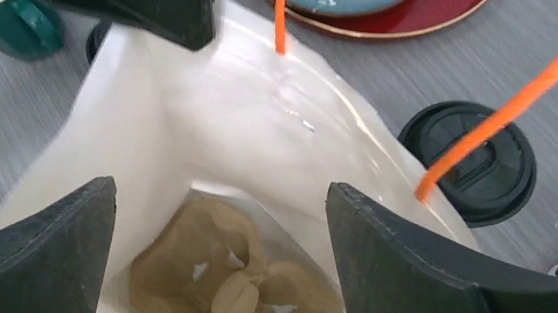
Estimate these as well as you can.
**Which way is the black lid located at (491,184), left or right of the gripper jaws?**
right

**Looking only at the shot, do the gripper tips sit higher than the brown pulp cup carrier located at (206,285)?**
yep

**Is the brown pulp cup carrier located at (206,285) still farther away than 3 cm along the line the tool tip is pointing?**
yep

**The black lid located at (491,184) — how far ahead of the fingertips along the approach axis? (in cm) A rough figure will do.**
8 cm

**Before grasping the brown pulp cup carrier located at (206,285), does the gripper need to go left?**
yep

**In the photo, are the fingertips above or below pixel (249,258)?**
above

